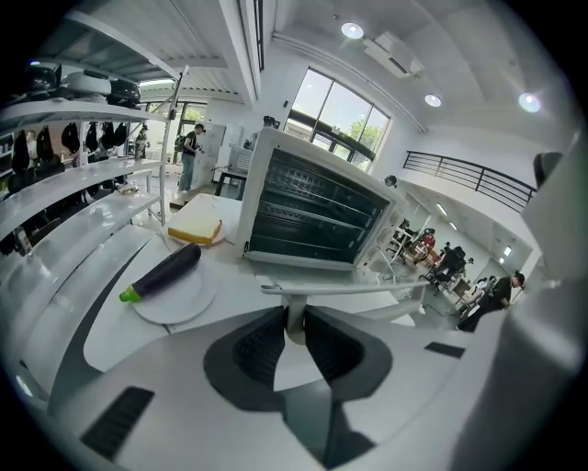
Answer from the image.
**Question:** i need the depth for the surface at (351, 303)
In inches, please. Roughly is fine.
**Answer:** 12 inches from the camera.

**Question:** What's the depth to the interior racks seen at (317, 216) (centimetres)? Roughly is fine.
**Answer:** Looks like 30 centimetres.

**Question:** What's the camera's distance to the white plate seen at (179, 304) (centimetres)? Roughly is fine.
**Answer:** It's 16 centimetres away.

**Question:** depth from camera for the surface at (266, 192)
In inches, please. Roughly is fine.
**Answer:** 10 inches from the camera.

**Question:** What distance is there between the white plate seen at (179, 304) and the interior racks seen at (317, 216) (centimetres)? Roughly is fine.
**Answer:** ~31 centimetres

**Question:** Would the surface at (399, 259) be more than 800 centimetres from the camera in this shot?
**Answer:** Nope.

